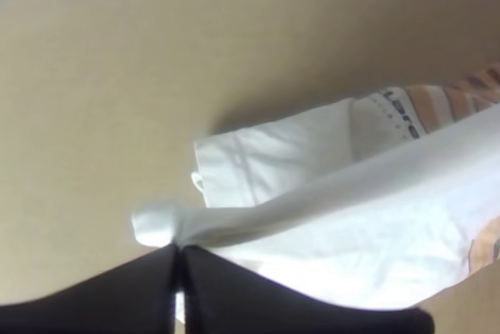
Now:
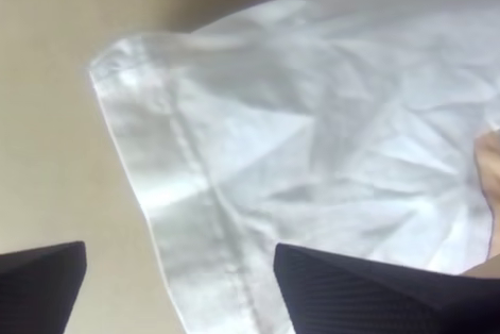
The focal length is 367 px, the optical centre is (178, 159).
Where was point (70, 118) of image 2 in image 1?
[131, 165]
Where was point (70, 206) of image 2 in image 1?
[127, 231]
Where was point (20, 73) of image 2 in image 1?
[90, 128]
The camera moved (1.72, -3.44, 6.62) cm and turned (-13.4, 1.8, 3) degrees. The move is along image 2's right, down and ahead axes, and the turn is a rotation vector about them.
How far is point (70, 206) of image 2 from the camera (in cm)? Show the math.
Match in image 1: (127, 231)
Lens distortion: small
Without the rotation = (127, 231) rotated by (13.4, -1.8, -3) degrees = (118, 147)
Shift in y = 147 - 206 = -59 px
Pixels from centre = 147 - 159 = -12 px
Depth = (focal length * move down - pixels from centre * move ahead) / shift = (367 * (-3.44) - (-12) * 6.62) / (-59) = (-1262.48 - (-79.44)) / (-59) = -1183.04 / (-59) = 20.1 cm
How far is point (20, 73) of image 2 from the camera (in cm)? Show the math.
Match in image 1: (90, 128)
Lens distortion: too large to triangulate
Depth by eye ≈ 21.9 cm
